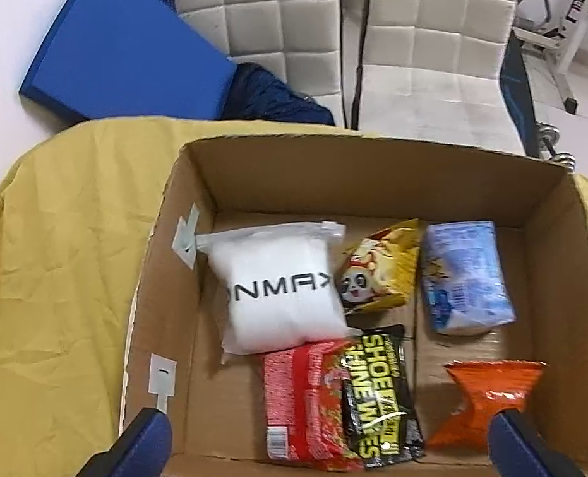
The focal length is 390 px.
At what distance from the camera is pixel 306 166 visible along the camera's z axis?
0.326 meters

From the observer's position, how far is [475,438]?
240mm

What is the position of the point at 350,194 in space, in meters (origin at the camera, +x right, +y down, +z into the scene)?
(0.051, -0.041, 0.353)

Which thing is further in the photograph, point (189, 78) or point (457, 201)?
point (189, 78)

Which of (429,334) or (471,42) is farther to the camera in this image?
(471,42)

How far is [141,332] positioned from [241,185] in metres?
0.163

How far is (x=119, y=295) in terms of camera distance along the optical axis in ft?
1.180

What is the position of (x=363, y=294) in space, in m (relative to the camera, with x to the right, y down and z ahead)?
(0.055, 0.044, 0.304)

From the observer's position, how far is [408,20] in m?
0.863

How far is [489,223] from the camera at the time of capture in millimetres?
320

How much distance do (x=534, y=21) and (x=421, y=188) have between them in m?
2.025

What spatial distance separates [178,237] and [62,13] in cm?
46.7

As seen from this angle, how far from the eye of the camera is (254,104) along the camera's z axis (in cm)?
80.0

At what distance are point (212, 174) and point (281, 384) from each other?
190mm

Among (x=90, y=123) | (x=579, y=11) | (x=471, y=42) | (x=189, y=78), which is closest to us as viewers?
(x=90, y=123)

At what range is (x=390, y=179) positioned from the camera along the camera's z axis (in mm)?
327

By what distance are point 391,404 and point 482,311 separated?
0.106 meters

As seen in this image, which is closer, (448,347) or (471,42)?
(448,347)

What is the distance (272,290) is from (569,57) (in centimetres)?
211.6

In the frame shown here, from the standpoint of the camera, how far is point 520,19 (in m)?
1.579

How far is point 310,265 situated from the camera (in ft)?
0.991

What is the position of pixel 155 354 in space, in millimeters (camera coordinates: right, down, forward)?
(-104, 82, 267)

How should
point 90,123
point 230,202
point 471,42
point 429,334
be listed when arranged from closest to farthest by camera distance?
point 429,334 < point 230,202 < point 90,123 < point 471,42
